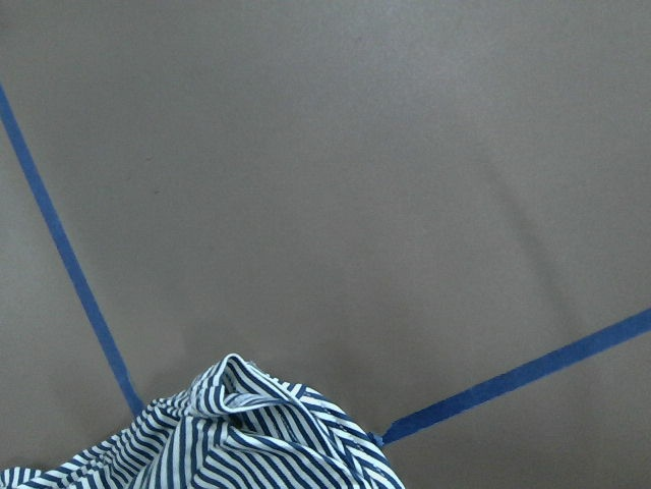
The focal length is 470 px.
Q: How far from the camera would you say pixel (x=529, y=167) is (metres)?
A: 0.246 metres
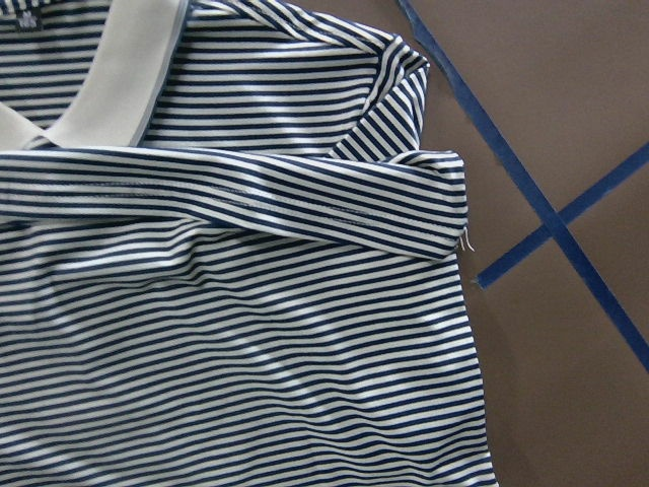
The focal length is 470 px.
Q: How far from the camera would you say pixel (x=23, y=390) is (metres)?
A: 0.281 metres
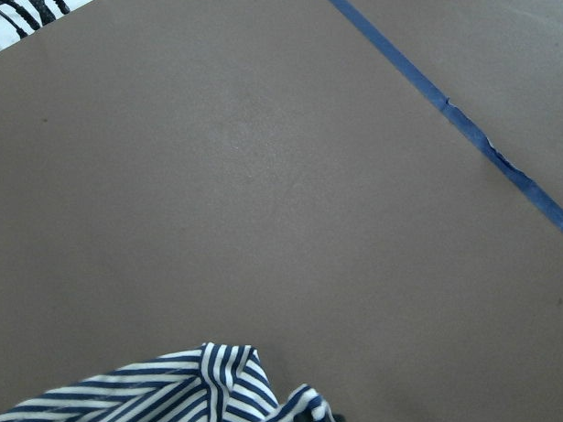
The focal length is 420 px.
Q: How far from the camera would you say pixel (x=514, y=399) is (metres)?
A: 0.201 metres
